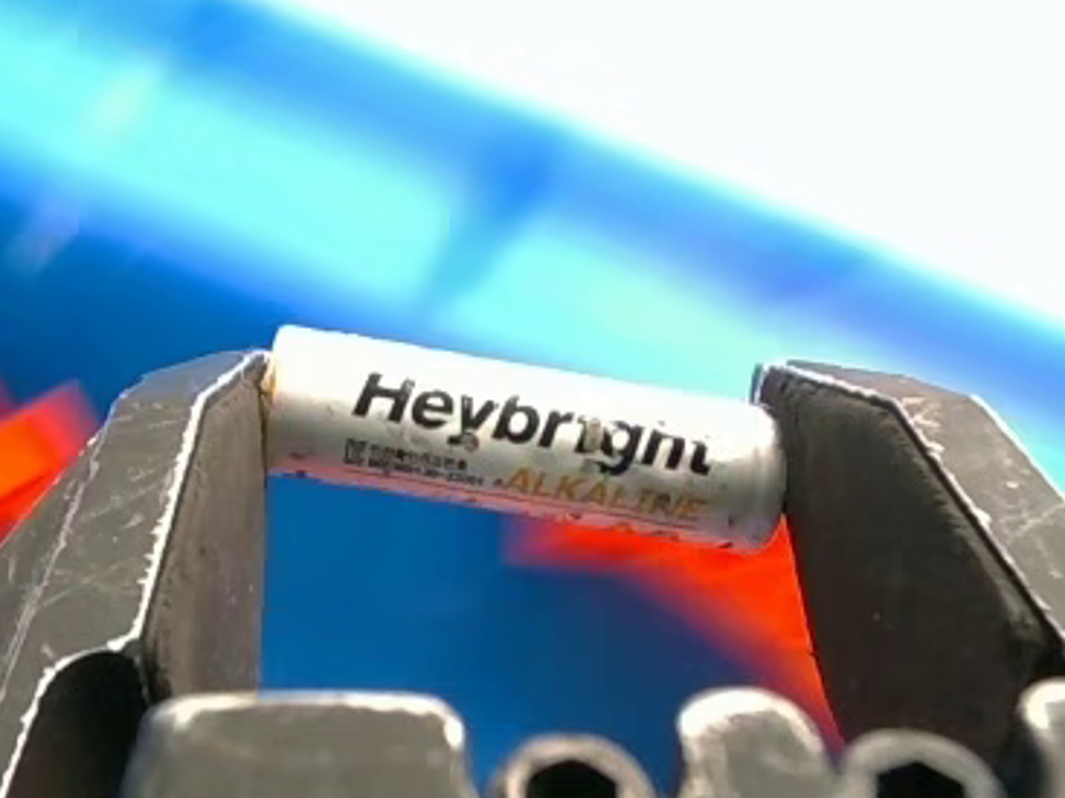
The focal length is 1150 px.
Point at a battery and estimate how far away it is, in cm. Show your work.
Location: (523, 439)
Endpoints: (265, 395), (780, 482)
Size in the image = sqrt((780 - 265)**2 + (482 - 395)**2) = 522 px
True size ~ 4.5 cm
Distance from the camera = focal length * true size / size in the image = 1150 * 4.5 / 522 = 9.9 cm
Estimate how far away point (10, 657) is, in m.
0.062
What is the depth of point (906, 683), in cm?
7.4
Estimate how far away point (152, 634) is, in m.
0.063
